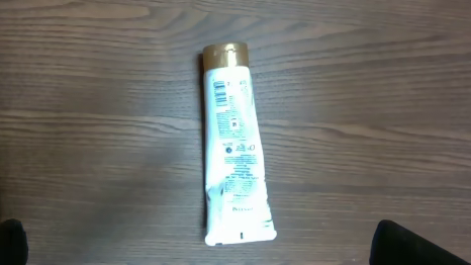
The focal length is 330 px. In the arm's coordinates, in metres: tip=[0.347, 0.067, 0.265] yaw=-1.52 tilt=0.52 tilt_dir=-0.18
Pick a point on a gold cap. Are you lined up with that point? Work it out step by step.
Gold cap: pixel (226, 56)
Where the gripper would land: (159, 164)
Error right in the picture: about 0.064 m
Error up in the picture: about 0.113 m
Picture right, in the arm's axes = (cos(yaw), sin(yaw)) = (cos(-1.52), sin(-1.52)) = (0.051, -0.999)
Picture up, in the arm's axes = (-sin(yaw), cos(yaw)) = (0.999, 0.051)
Move = error right * picture right + error up * picture up = 0.064 * (0.051, -0.999) + 0.113 * (0.999, 0.051) = (0.116, -0.058) m
Goal = tip + move = (0.347, 0.067) + (0.116, -0.058) = (0.463, 0.009) m
Distance to move = sqrt(0.116^2 + (-0.058)^2) = 0.130 m
Lined up (within 0.02 m)? 0.130 >= 0.02, so no
